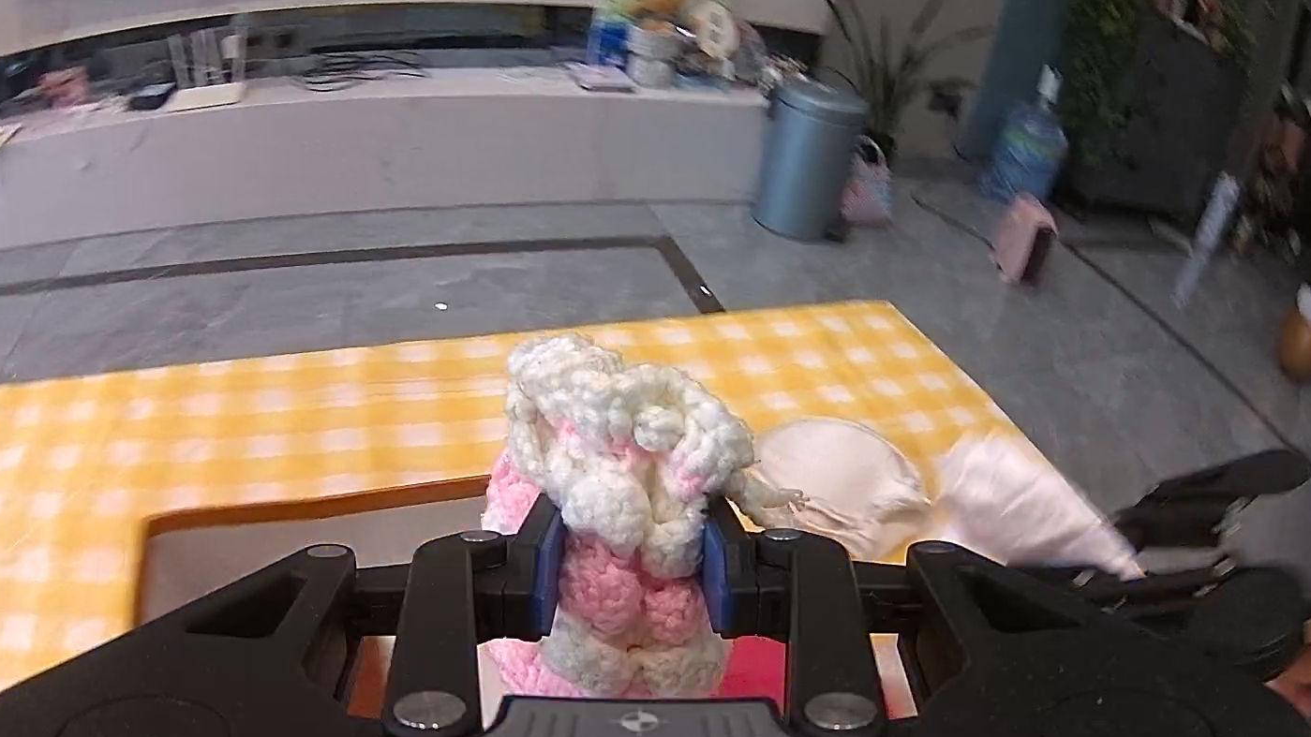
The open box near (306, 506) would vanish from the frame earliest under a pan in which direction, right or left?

right

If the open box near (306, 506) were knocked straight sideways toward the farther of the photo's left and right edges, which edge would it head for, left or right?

right

